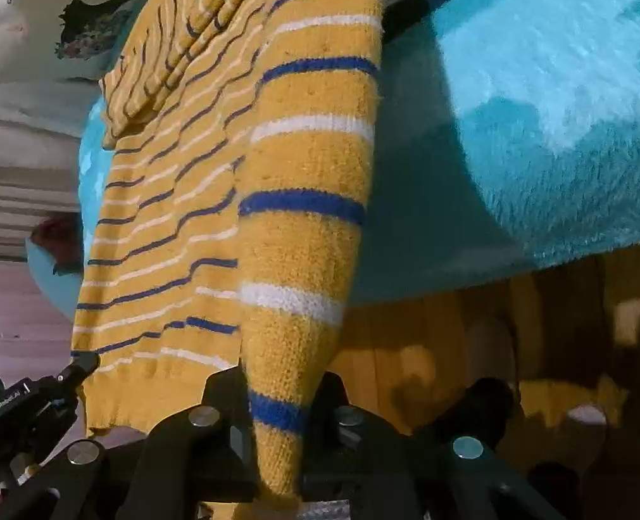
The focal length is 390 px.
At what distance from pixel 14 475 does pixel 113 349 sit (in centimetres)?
15.4

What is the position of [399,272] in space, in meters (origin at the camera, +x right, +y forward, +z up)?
(0.038, 0.185, -0.006)

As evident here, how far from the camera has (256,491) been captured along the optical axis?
2.79 inches

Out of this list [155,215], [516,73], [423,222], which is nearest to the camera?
[516,73]

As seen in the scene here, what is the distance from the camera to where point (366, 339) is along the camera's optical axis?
111.4 centimetres

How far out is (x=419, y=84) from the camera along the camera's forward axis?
0.470ft

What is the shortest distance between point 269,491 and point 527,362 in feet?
2.81

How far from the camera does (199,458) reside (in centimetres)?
7.1

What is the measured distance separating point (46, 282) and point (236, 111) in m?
1.52

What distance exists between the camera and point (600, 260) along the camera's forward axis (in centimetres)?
65.4

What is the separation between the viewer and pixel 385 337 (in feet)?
3.50

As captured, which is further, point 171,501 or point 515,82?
point 515,82

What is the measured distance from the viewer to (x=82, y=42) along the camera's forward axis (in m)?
0.48

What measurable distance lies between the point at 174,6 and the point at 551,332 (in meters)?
0.87

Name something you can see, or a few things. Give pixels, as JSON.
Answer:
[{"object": "teal blanket", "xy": [589, 54]}]

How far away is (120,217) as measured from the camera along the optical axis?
34.0 cm

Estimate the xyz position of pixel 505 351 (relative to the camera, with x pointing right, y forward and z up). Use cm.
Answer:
(40.7, 76.5, -20.1)

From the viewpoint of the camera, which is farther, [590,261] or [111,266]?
[590,261]
